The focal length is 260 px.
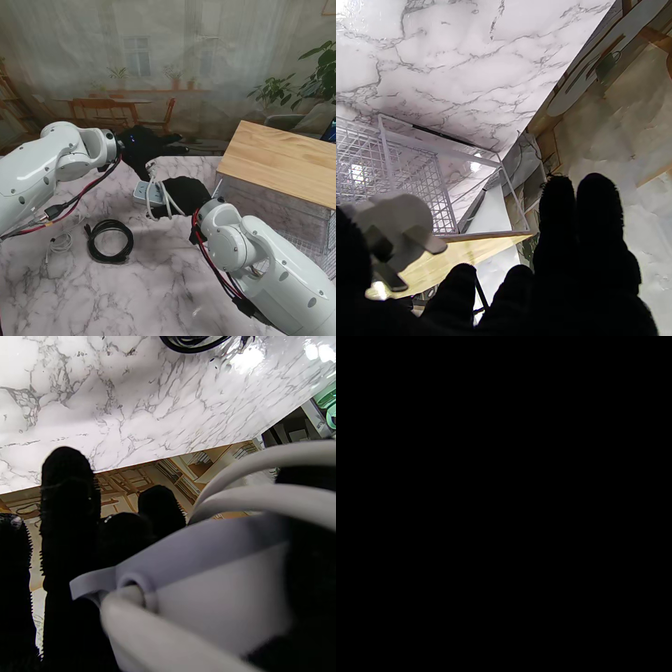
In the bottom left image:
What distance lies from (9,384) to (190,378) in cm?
23.5

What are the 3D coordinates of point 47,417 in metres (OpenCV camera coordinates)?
(-0.142, -0.102, 0.286)

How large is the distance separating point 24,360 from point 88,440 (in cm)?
17.3

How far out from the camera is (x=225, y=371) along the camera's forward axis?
15.41 inches

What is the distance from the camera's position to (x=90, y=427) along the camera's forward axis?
352 millimetres

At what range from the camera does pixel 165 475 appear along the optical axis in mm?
1029

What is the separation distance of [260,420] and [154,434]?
14.58 inches

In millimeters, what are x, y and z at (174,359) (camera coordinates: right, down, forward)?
(6, -171, 306)

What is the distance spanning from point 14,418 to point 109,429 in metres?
0.142

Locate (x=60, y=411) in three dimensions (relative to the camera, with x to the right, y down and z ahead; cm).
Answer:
(-12.7, -11.0, 28.8)

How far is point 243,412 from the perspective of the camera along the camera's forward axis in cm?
58.5

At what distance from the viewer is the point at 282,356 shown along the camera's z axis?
1.424ft

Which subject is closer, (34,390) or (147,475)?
(34,390)

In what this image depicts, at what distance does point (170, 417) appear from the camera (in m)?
0.441

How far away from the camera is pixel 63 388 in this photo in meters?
0.258

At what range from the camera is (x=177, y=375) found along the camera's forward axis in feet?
1.121

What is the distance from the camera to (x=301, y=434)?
2.663 meters

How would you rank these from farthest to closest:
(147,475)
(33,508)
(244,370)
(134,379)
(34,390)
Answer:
(147,475) → (33,508) → (244,370) → (134,379) → (34,390)

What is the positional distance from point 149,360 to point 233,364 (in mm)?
152

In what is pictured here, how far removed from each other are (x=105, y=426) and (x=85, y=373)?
114 mm

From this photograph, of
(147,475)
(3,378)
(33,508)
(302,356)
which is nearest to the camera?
(3,378)

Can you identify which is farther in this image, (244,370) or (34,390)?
(244,370)
